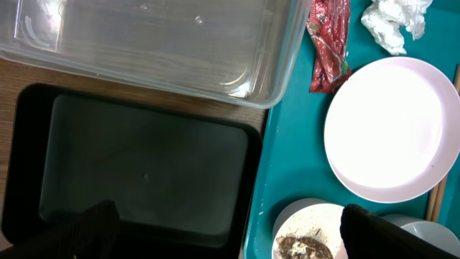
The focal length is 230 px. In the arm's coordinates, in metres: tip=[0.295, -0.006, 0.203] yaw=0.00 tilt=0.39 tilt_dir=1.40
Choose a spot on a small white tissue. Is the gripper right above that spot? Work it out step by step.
Small white tissue: pixel (389, 14)
Where the gripper would land: (218, 143)
Gap right in the picture ≈ 0.197 m
Gap up in the picture ≈ 0.157 m
Picture right, in the arm's axes = (cos(yaw), sin(yaw)) = (cos(0.00), sin(0.00)) = (1.000, 0.000)
Picture up, in the arm's axes = (-sin(yaw), cos(yaw)) = (0.000, 1.000)
Move = gap right · picture right + gap up · picture up = 0.197 · (1.000, 0.000) + 0.157 · (0.000, 1.000) = (0.197, 0.157) m
New position = tip + move = (0.295, -0.006) + (0.197, 0.157) = (0.492, 0.151) m
Length of the move = √(0.197² + 0.157²) = 0.252 m
Lined up (within 0.02 m)? 0.252 ≥ 0.02, so no
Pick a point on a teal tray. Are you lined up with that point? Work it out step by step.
Teal tray: pixel (296, 177)
Where the gripper would land: (218, 143)
Gap right in the picture ≈ 0.105 m
Gap up in the picture ≈ -0.046 m
Picture right, in the arm's axes = (cos(yaw), sin(yaw)) = (cos(0.00), sin(0.00)) = (1.000, 0.000)
Picture up, in the arm's axes = (-sin(yaw), cos(yaw)) = (0.000, 1.000)
Move = gap right · picture right + gap up · picture up = 0.105 · (1.000, 0.000) + (-0.046) · (0.000, 1.000) = (0.105, -0.046) m
New position = tip + move = (0.295, -0.006) + (0.105, -0.046) = (0.400, -0.052) m
Length of the move = √(0.105² + (-0.046)²) = 0.115 m
Lined up (within 0.02 m)? 0.115 ≥ 0.02, so no
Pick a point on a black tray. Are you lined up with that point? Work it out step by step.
Black tray: pixel (167, 161)
Where the gripper would land: (218, 143)
Gap right in the picture ≈ -0.067 m
Gap up in the picture ≈ -0.024 m
Picture right, in the arm's axes = (cos(yaw), sin(yaw)) = (cos(0.00), sin(0.00)) = (1.000, 0.000)
Picture up, in the arm's axes = (-sin(yaw), cos(yaw)) = (0.000, 1.000)
Move = gap right · picture right + gap up · picture up = -0.067 · (1.000, 0.000) + (-0.024) · (0.000, 1.000) = (-0.067, -0.024) m
New position = tip + move = (0.295, -0.006) + (-0.067, -0.024) = (0.228, -0.030) m
Length of the move = √((-0.067)² + (-0.024)²) = 0.071 m
Lined up (within 0.02 m)? 0.071 ≥ 0.02, so no
